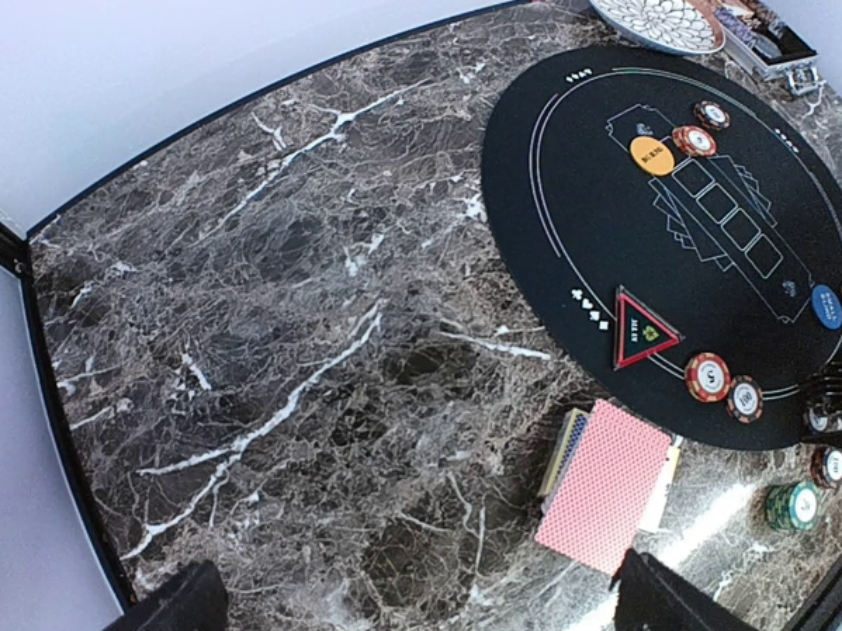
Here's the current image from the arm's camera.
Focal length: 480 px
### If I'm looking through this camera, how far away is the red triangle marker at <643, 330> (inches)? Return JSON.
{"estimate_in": 13.9}

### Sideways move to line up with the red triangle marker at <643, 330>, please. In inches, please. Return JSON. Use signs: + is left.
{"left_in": -7.2}

